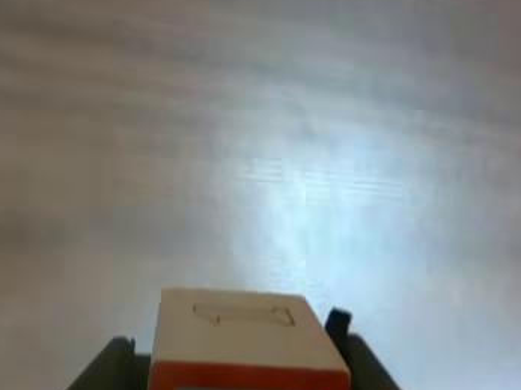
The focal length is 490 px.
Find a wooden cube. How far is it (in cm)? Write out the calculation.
Pixel: (247, 374)
Opposite edges: (151, 374), (348, 374)
Size in pixels = 348 - 151 = 197 px
Physical size ≈ 2.9 cm
Distance from the camera = focal length * physical size / size in pixels = 490 * 2.9 / 197 = 7.2 cm
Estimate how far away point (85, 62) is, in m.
0.141
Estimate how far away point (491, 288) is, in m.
0.246
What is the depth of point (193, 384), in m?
0.069
